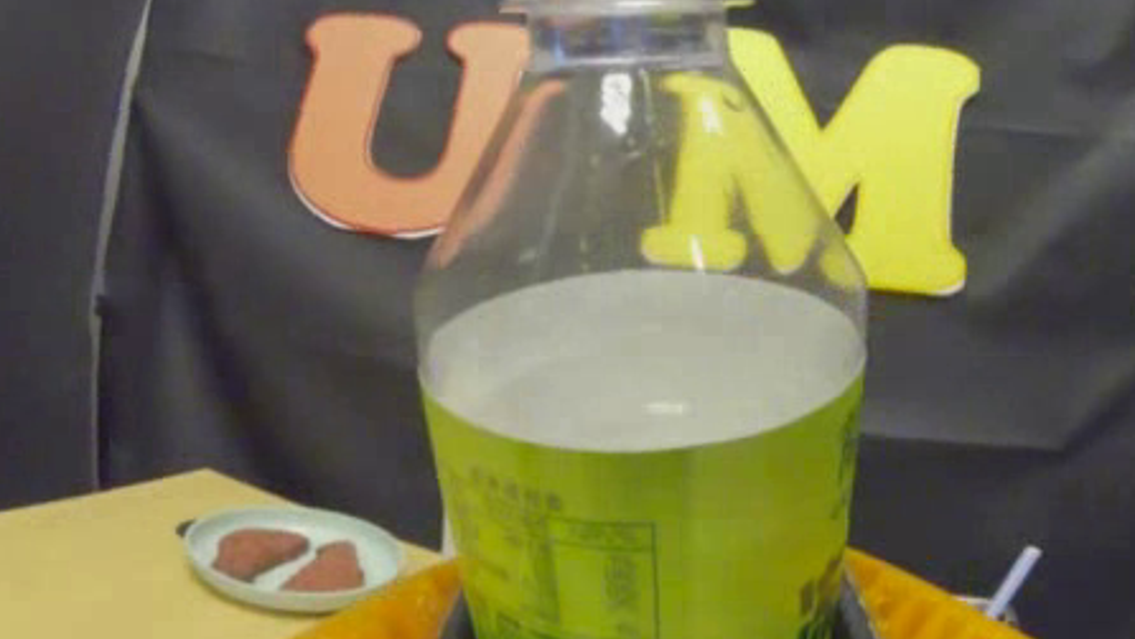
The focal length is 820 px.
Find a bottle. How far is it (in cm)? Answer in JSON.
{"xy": [647, 286], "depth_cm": 9.5}
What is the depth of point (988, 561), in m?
0.728
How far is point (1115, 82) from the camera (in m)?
0.756
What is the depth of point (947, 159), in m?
0.799
